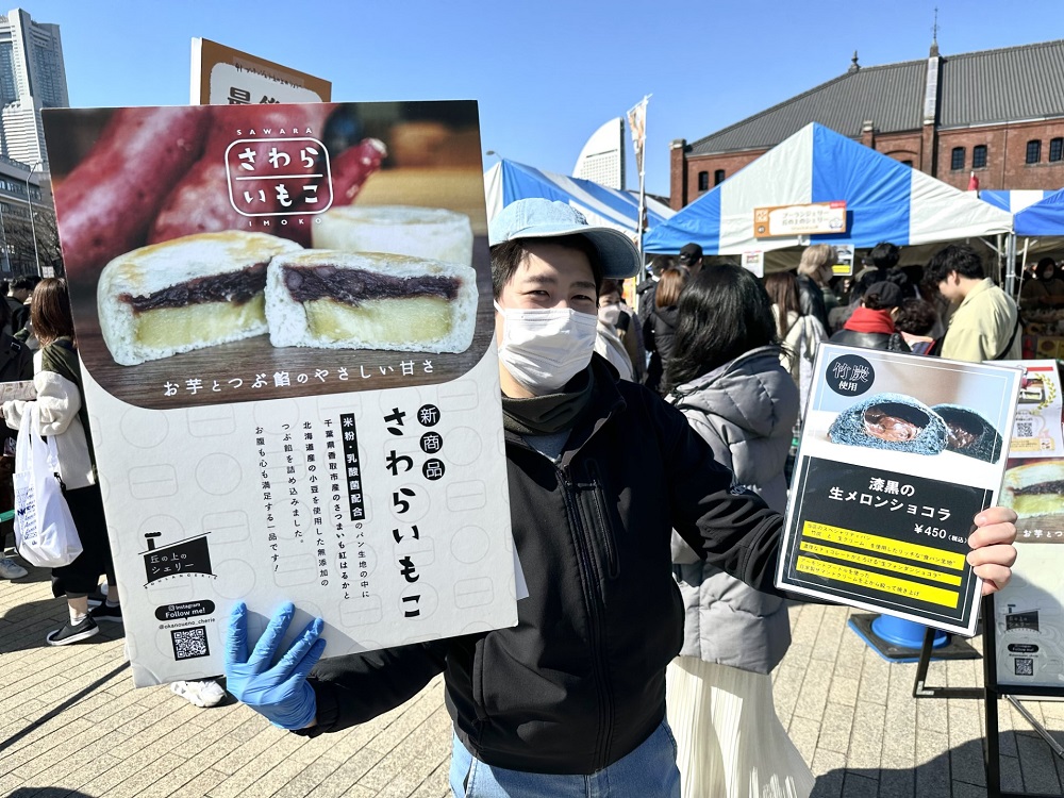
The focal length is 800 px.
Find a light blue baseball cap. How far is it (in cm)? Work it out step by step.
Position in the image: (565, 225)
Edges: (499, 212), (641, 261)
Size in the image = sqrt((641 - 499)^2 + (261 - 212)^2) = 150 px
Physical size: about 21.6 cm
Depth = focal length * physical size / size in the image = 800 * 21.6 / 150 = 115.2 cm
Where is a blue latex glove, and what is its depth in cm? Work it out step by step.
Position in the image: (277, 679)
Edges: (242, 601), (296, 728)
Size in the image = sqrt((296 - 242)^2 + (728 - 601)^2) = 138 px
Physical size: about 14.8 cm
Depth = focal length * physical size / size in the image = 800 * 14.8 / 138 = 85.8 cm
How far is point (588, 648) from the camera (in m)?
1.08
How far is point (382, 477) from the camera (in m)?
0.84
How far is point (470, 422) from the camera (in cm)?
86.1
